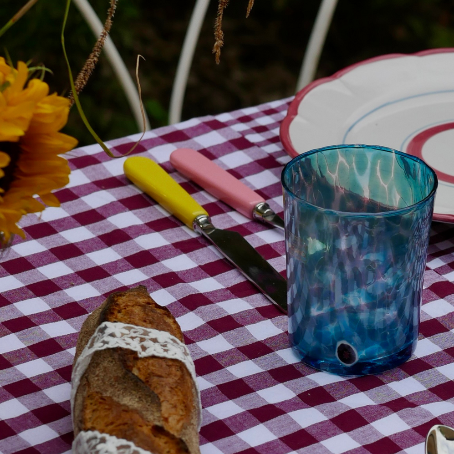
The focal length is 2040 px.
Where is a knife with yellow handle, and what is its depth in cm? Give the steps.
Position in the image: (205, 227)
Edge pixels: (126, 160), (285, 298)
Size in pixels = sqrt((285 - 126)^2 + (298 - 160)^2) = 211 px
Actual size: about 13.8 cm
Distance from the camera = focal length * actual size / size in pixels = 2040 * 13.8 / 211 = 133.4 cm
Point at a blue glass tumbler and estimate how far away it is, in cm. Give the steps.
Position in the image: (355, 256)
Edge pixels: (351, 374), (360, 145)
Size in pixels = sqrt((360 - 351)^2 + (374 - 145)^2) = 229 px
Actual size: about 13.5 cm
Distance from the camera = focal length * actual size / size in pixels = 2040 * 13.5 / 229 = 120.3 cm
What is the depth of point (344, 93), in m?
1.479
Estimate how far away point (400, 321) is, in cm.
120.3
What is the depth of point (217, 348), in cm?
123.0
